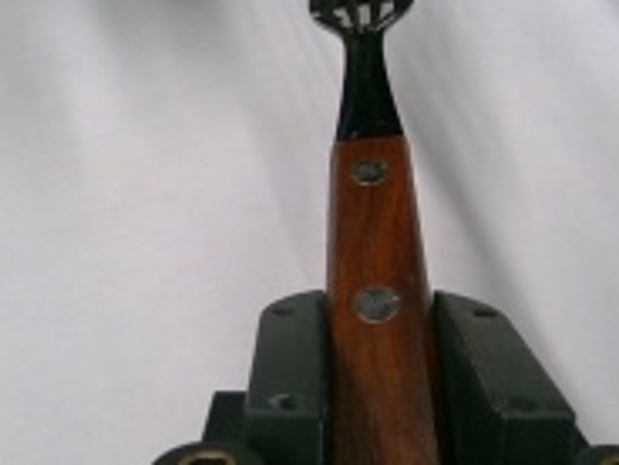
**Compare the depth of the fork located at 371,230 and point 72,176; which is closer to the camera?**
the fork located at 371,230

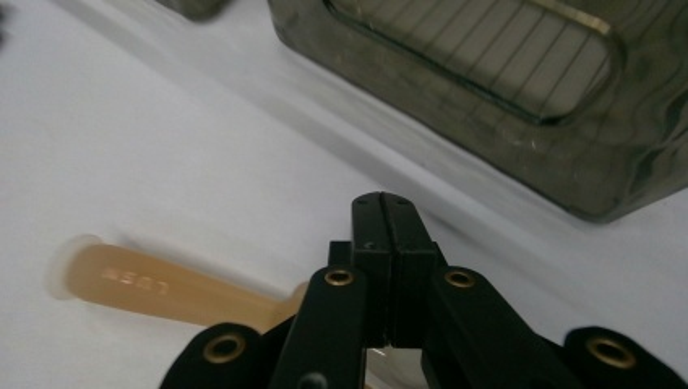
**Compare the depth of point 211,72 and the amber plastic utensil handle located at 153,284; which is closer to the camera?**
the amber plastic utensil handle located at 153,284

